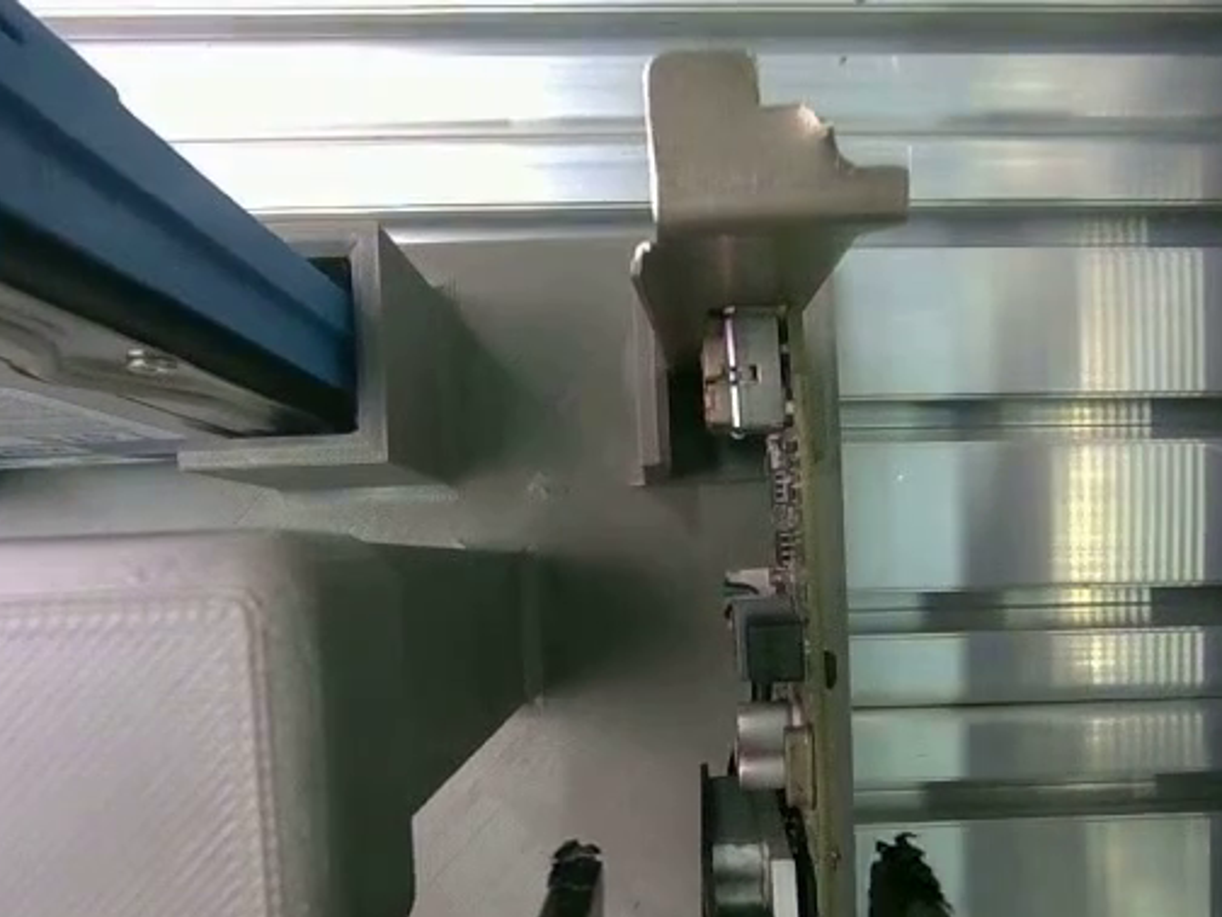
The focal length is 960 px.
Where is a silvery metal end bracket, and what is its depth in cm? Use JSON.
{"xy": [760, 200], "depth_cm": 7.0}
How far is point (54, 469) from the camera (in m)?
0.185
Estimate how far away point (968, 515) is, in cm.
19.8
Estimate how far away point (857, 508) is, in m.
0.198
